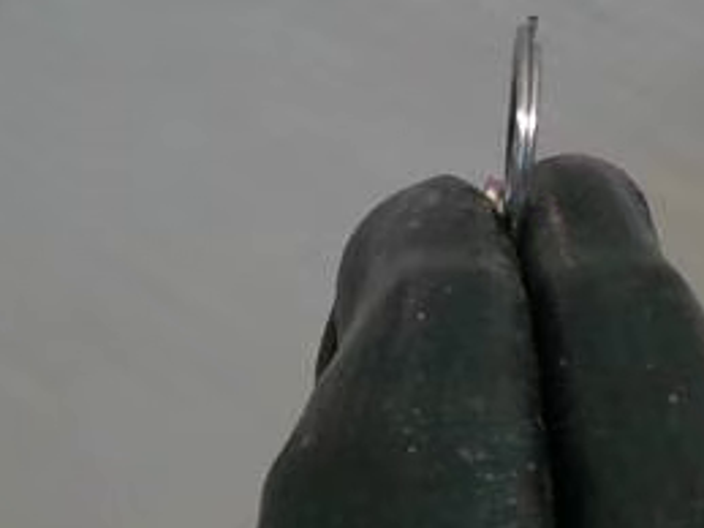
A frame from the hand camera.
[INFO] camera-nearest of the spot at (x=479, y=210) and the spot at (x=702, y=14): the spot at (x=479, y=210)
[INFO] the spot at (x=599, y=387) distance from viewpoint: 2.6 inches
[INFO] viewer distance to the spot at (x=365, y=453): 2.4 inches
